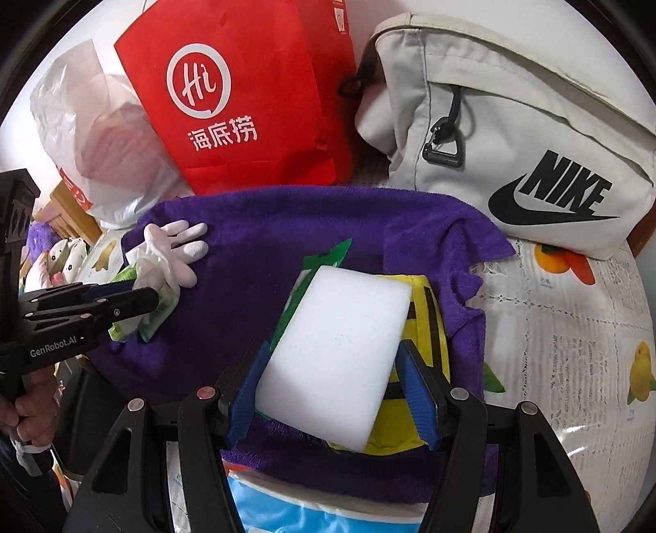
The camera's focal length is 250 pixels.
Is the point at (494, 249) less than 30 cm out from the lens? Yes.
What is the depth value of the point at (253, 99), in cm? 16.8 cm.
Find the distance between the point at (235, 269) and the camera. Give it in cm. 21.6 cm.
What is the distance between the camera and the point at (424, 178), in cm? 18.4 cm.
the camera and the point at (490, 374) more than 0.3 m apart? No.
